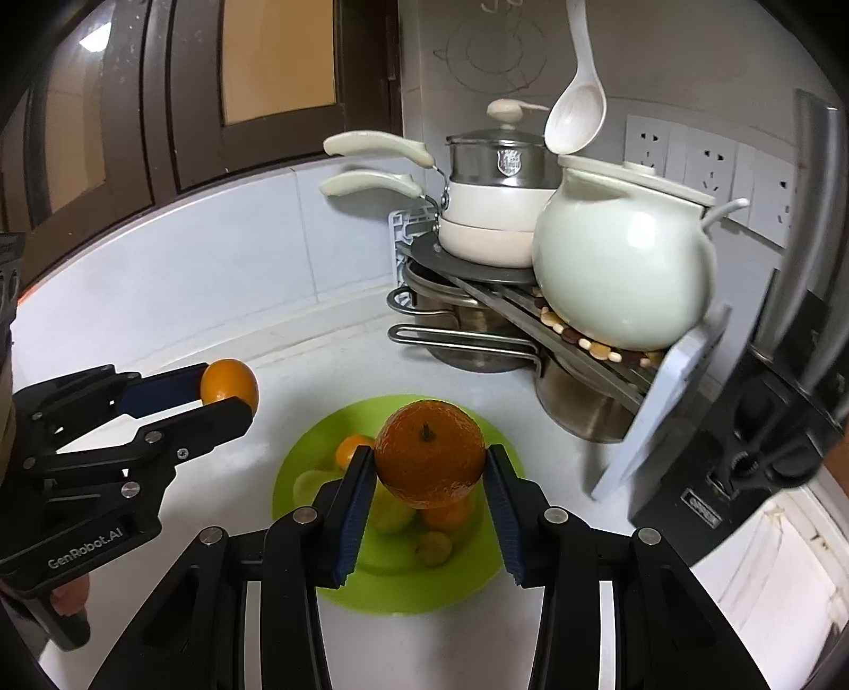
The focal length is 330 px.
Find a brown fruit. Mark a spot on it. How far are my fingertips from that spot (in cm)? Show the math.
Where the fingertips would meet: pixel (431, 455), depth ≈ 12.9 cm
Brown fruit: pixel (429, 449), depth ≈ 10.2 cm
Forward = object depth − fingertip depth = 10.2 − 12.9 = -2.7 cm
Right of the fingertips ≈ -0.1 cm
Down from the fingertips ≈ -1.0 cm
Straight-line distance = √(forward² + right² + down²) = √((-2.7)² + (-0.1)² + (-1.0)²) = 2.9 cm
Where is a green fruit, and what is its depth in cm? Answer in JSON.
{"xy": [305, 490], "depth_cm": 22.9}
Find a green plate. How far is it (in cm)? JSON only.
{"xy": [387, 580], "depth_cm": 20.5}
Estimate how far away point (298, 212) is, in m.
0.382
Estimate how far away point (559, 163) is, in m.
0.191
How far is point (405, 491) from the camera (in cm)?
10.5
